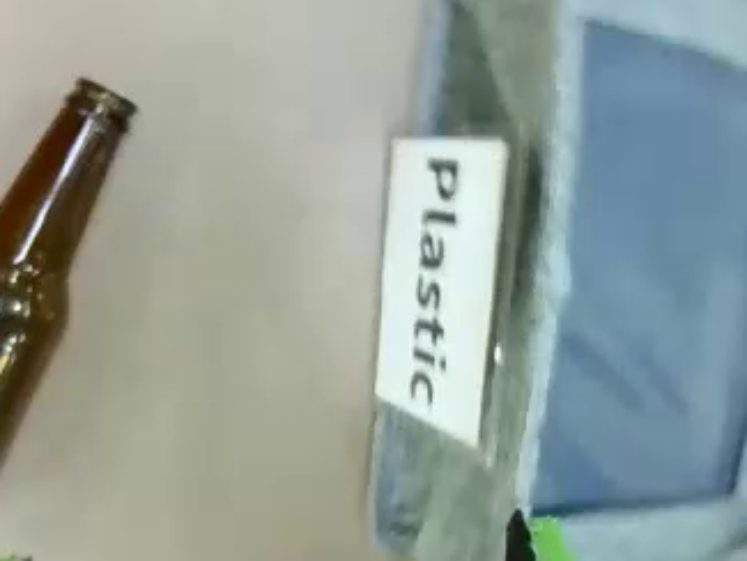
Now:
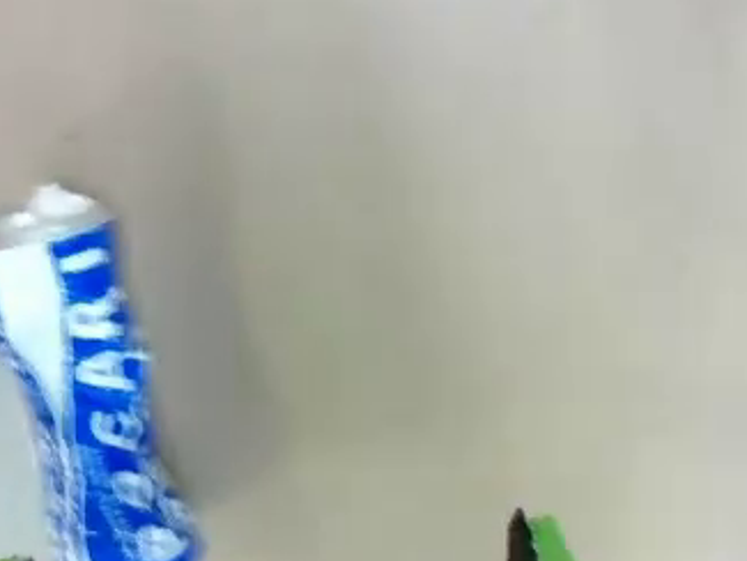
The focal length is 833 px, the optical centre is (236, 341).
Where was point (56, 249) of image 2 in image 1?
out of view
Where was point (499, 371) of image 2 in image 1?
[68, 386]
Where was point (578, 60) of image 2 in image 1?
[177, 154]
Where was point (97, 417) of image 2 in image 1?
out of view
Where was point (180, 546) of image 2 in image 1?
out of view
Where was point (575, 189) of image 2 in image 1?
[153, 253]
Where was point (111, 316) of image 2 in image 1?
out of view
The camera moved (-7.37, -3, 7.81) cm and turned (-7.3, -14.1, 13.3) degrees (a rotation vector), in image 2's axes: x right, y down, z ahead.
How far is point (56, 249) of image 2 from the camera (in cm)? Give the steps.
In image 1: out of view, so can't triangulate
Estimated depth: about 22.9 cm
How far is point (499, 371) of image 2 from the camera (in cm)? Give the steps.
In image 1: (68, 386)
Lens distortion: too large to triangulate
Estimated depth: about 27.3 cm
